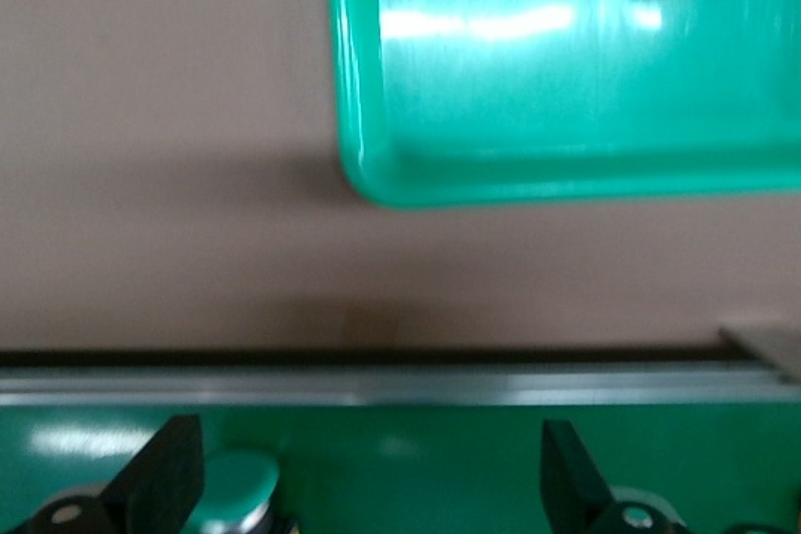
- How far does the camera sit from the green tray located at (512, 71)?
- 28.5 centimeters
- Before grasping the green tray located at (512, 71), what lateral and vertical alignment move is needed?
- Right: 6.0 centimeters, up: 12.0 centimeters
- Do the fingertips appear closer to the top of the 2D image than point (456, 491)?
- Yes
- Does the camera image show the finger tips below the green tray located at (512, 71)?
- Yes
